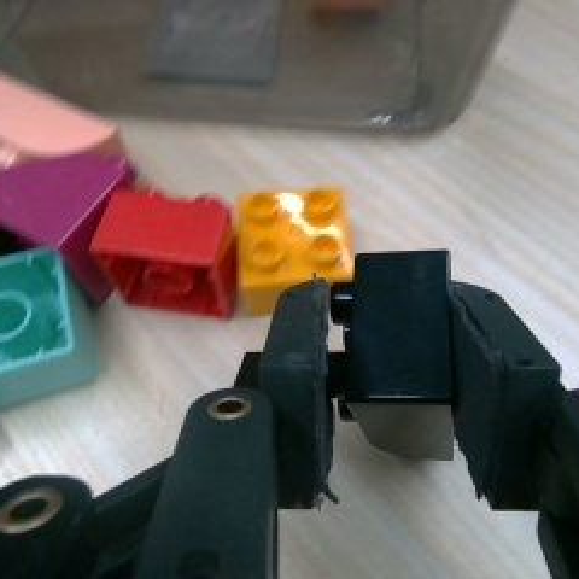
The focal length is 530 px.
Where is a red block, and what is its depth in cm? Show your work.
Pixel: (165, 242)
Edges: (92, 241), (236, 259)
Size in pixels = sqrt((236 - 92)**2 + (259 - 241)**2) = 145 px
Actual size ~ 3.6 cm
Depth = focal length * actual size / size in pixels = 530 * 3.6 / 145 = 13.2 cm
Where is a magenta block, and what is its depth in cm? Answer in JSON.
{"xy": [44, 199], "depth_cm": 13.6}
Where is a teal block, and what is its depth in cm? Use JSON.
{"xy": [10, 334], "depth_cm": 12.7}
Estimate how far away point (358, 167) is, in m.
0.189
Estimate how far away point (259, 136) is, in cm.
19.3
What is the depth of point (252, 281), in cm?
14.1
